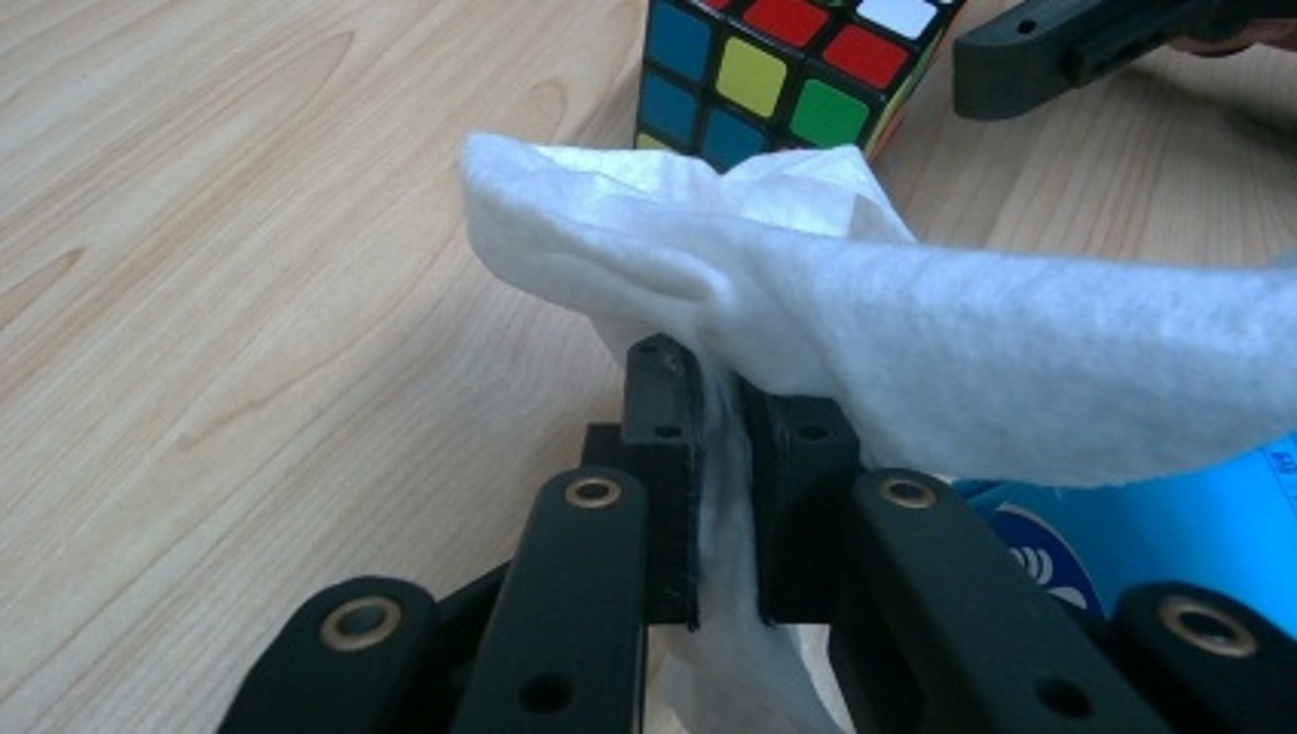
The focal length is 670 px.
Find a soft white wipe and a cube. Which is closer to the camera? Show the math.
Soft white wipe: pixel (1050, 371), depth ~ 7.5 cm
Cube: pixel (772, 74), depth ~ 14.5 cm
Depths: 7.5 < 14.5
Answer: soft white wipe
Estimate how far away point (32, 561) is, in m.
0.126
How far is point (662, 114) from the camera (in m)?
0.169
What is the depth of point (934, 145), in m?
0.206
